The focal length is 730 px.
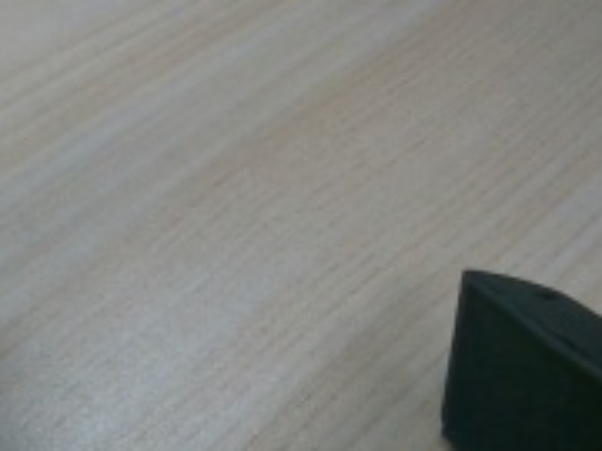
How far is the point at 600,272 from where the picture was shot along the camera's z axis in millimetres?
133

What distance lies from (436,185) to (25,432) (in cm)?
8.2

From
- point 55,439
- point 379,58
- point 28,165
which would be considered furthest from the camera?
point 379,58

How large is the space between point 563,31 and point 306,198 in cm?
7.2

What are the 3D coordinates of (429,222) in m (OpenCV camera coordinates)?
(0.021, 0.000, 0.132)

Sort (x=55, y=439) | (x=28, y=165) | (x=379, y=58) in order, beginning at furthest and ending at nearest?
(x=379, y=58) > (x=28, y=165) > (x=55, y=439)

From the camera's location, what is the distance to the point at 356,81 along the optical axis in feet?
0.481

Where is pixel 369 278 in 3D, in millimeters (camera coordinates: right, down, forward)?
(10, 9, 123)

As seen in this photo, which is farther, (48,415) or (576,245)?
(576,245)

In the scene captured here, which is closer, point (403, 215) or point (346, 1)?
point (403, 215)

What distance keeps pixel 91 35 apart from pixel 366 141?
0.187 feet

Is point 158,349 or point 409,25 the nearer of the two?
point 158,349

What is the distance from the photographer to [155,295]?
0.113m

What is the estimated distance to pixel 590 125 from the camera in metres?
0.151

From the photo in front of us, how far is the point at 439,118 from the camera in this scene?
14.5cm

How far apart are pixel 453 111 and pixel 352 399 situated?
0.063 metres

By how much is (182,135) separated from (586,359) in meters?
0.079

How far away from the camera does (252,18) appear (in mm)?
151

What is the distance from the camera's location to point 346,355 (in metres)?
0.114

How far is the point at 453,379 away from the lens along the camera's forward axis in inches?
3.94

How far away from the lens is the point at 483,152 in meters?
0.143

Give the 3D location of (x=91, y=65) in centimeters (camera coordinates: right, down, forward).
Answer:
(-4.0, -3.1, 13.7)
